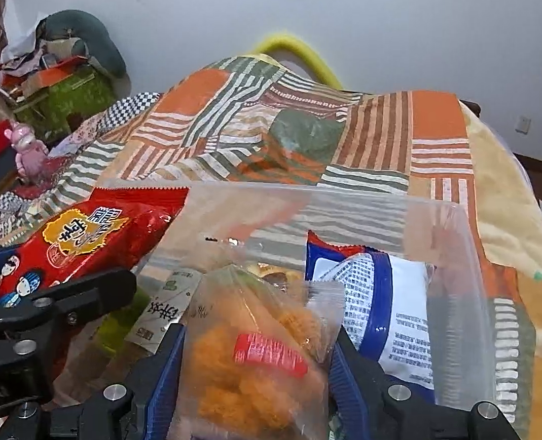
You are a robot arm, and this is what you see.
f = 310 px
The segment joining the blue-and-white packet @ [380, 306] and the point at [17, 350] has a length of 0.136 m.
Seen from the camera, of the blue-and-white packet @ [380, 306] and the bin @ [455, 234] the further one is the bin.
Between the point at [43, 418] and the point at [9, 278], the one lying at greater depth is the point at [9, 278].
